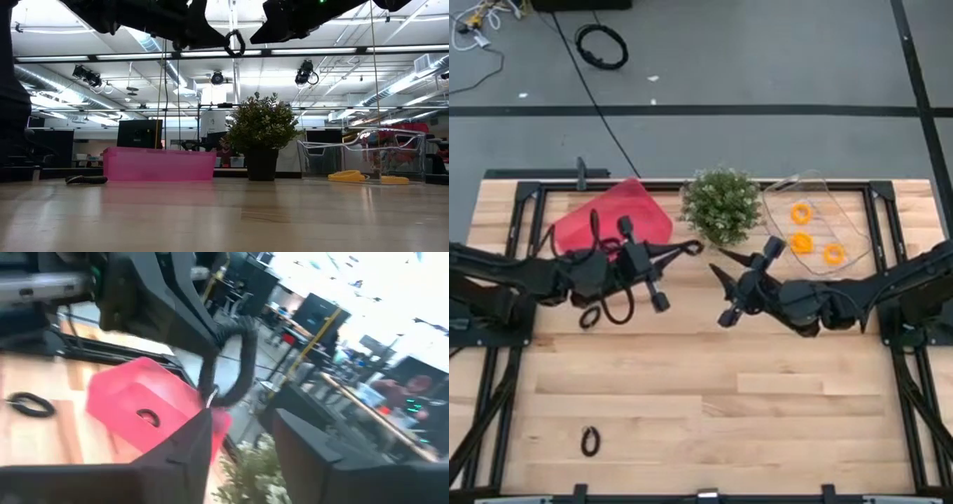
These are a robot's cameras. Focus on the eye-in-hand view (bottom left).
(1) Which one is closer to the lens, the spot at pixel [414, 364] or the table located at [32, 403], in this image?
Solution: The table located at [32, 403]
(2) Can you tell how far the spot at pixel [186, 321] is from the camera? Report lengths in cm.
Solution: 14.2 centimeters
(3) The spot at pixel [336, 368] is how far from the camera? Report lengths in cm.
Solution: 294.5 centimeters
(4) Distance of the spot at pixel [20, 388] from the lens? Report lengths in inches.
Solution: 14.4 inches
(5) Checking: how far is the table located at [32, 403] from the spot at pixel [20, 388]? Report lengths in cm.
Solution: 3.9 centimeters
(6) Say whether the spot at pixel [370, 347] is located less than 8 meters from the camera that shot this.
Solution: Yes
